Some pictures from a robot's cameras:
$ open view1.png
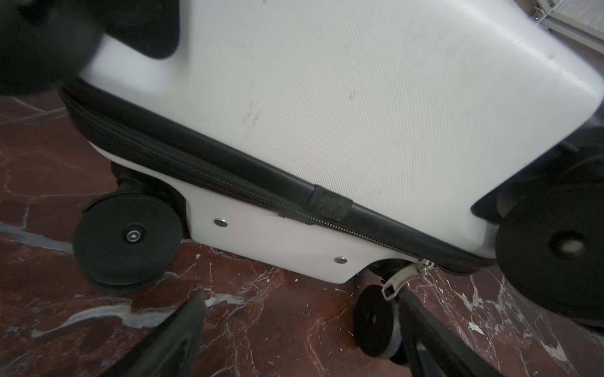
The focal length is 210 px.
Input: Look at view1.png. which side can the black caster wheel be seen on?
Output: left
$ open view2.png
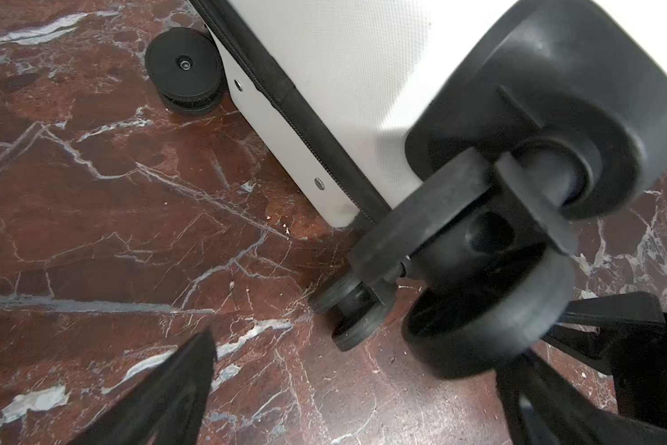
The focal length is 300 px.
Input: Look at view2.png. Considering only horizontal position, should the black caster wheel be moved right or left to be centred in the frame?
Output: right
